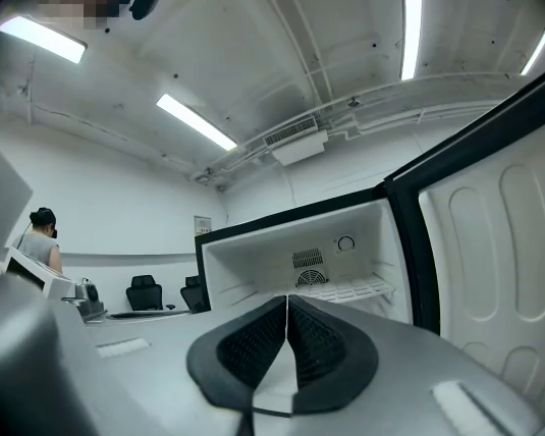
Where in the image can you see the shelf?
[357,292]

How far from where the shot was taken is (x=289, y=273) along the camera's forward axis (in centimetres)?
45.0

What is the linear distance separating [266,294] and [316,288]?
164mm

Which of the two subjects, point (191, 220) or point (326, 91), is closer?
point (326, 91)

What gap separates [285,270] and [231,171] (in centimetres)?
335.5

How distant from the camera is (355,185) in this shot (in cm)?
250.5

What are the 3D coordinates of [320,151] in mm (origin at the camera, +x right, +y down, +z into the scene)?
(903, -1298, 2751)

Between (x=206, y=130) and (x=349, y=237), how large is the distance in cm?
217.3

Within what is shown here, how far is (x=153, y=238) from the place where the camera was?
2.330m

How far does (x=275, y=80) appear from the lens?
185.7cm

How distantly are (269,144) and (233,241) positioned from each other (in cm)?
256.1

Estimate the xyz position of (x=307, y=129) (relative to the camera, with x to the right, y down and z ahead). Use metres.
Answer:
(0.527, -1.413, 2.231)

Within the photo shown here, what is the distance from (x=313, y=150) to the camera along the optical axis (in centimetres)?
270.7

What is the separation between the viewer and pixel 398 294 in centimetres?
19.8

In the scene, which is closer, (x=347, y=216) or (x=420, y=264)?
(x=420, y=264)

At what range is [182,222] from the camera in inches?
114.31

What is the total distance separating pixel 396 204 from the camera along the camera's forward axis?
0.578 feet

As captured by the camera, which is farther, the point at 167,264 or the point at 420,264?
the point at 167,264
